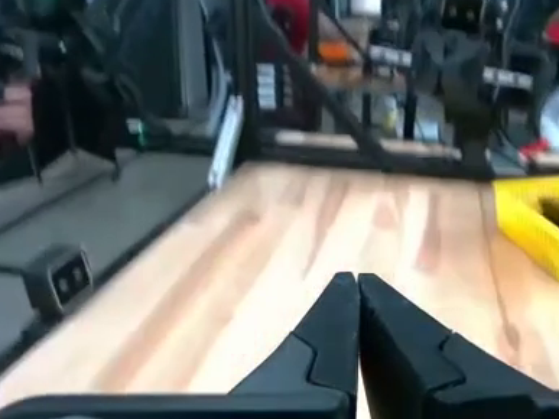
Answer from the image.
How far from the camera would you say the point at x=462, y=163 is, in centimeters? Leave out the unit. 69.7
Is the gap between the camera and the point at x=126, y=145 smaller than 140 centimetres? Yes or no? Yes.
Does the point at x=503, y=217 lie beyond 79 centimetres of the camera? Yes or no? No.
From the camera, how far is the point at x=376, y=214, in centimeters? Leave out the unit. 60.0
